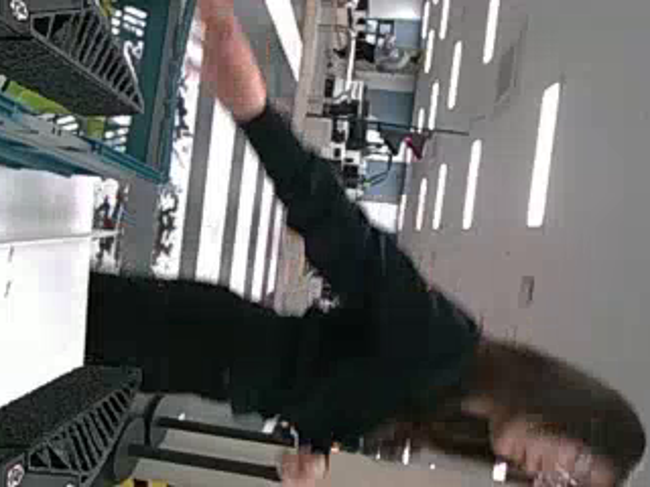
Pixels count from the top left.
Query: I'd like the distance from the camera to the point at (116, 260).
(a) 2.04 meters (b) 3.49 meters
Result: (a) 2.04 meters
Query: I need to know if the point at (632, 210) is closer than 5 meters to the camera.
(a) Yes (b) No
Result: (a) Yes
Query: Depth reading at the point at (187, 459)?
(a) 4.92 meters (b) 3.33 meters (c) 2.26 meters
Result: (c) 2.26 meters
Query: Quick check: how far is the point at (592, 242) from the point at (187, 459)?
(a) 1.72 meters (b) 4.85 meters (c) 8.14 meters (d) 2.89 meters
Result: (d) 2.89 meters
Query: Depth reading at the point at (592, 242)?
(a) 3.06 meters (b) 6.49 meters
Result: (a) 3.06 meters
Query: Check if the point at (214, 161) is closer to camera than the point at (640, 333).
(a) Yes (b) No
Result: (b) No
